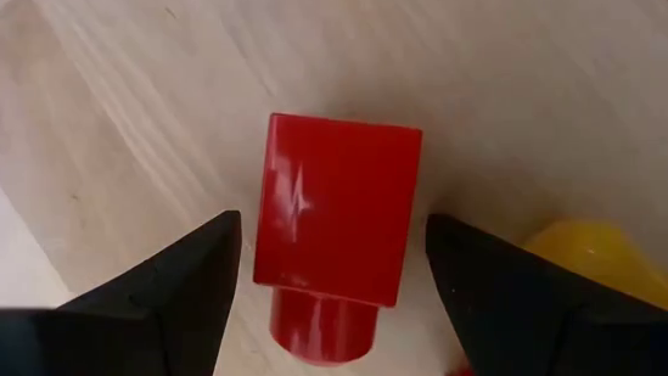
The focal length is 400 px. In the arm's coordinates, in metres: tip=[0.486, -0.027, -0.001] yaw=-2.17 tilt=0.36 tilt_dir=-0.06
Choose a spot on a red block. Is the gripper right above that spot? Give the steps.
Red block: pixel (335, 205)
Going straight down, the gripper lands at: (339, 233)
Offset right in the image ~ 0.004 m
Offset up in the image ~ 0.012 m
Image right, in the arm's axes = (cos(yaw), sin(yaw)) = (cos(-2.17), sin(-2.17)) = (-0.564, -0.826)
Image up, in the arm's axes = (-sin(yaw), cos(yaw)) = (0.826, -0.564)
Move = offset right * image right + offset up * image up = 0.004 * (-0.564, -0.826) + 0.012 * (0.826, -0.564) = (0.008, -0.010) m
Goal = tip + move = (0.486, -0.027) + (0.008, -0.010) = (0.494, -0.037) m
Distance to move = sqrt(0.008**2 + (-0.010)**2) = 0.013 m
Lined up (within 0.02 m)? 0.013 < 0.02, so yes
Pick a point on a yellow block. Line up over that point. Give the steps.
Yellow block: pixel (579, 259)
Going straight down, the gripper lands at: (339, 233)
Offset right in the image ~ 0.054 m
Offset up in the image ~ -0.001 m
Image right, in the arm's axes = (cos(yaw), sin(yaw)) = (cos(-2.17), sin(-2.17)) = (-0.564, -0.826)
Image up, in the arm's axes = (-sin(yaw), cos(yaw)) = (0.826, -0.564)
Move = offset right * image right + offset up * image up = 0.054 * (-0.564, -0.826) + (-0.001) * (0.826, -0.564) = (-0.031, -0.044) m
Goal = tip + move = (0.486, -0.027) + (-0.031, -0.044) = (0.455, -0.071) m
Distance to move = sqrt((-0.031)**2 + (-0.044)**2) = 0.054 m
Lined up already (within 0.02 m)? 0.054 >= 0.02, so no
